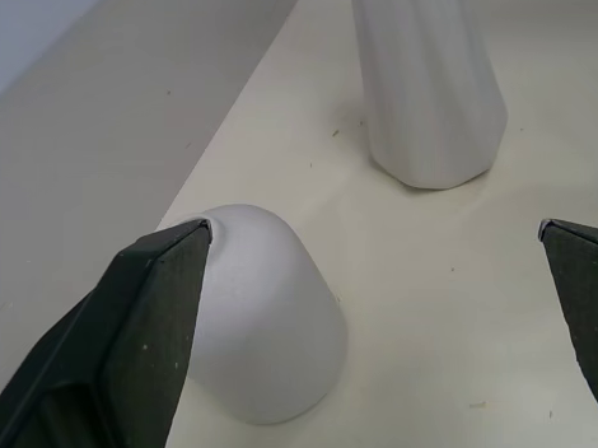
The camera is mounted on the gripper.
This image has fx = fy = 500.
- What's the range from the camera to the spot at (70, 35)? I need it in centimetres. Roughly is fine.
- 76 centimeters
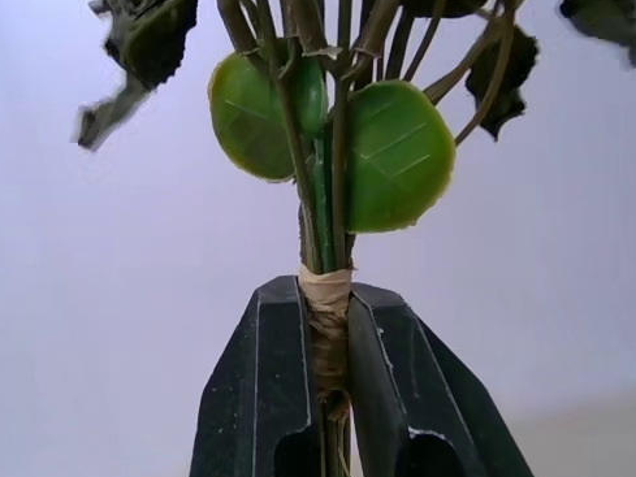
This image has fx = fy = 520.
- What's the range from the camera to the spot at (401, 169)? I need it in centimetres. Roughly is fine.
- 9 centimeters
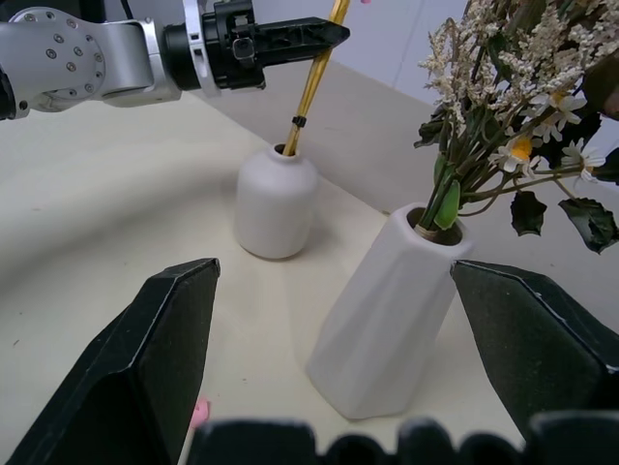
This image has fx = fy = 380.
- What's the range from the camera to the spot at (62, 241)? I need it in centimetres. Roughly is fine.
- 32 centimeters
